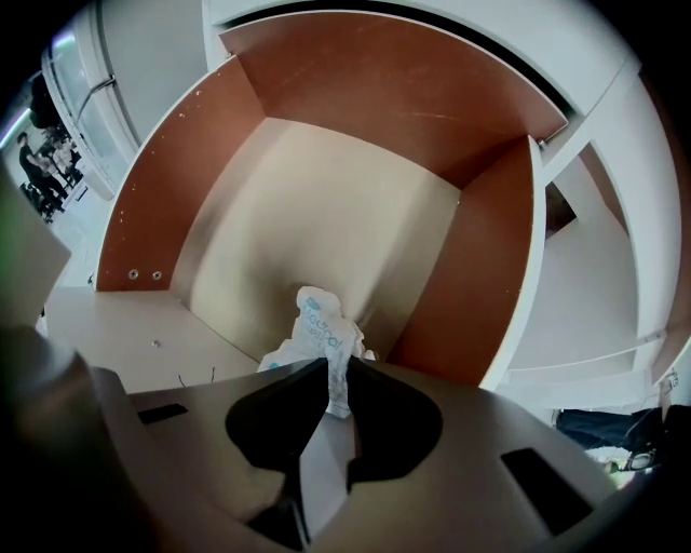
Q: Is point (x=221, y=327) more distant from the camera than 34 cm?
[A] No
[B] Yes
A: [A] No
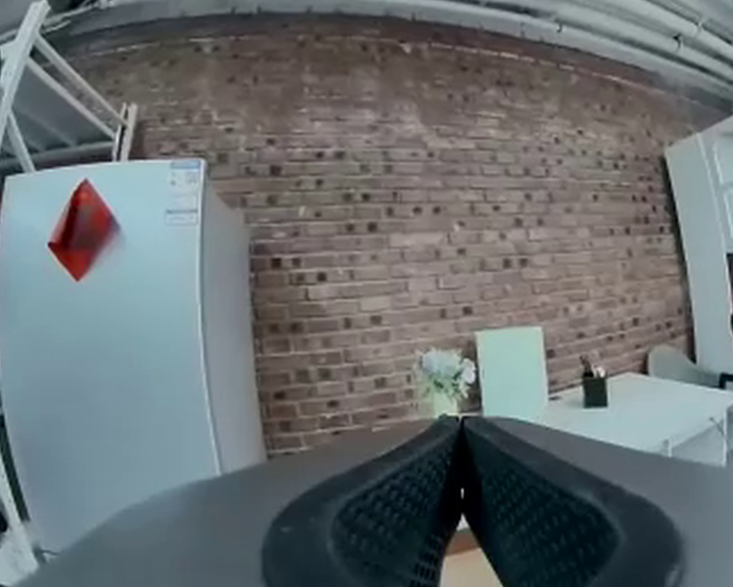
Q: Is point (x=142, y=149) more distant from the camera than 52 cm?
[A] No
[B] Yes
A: [B] Yes
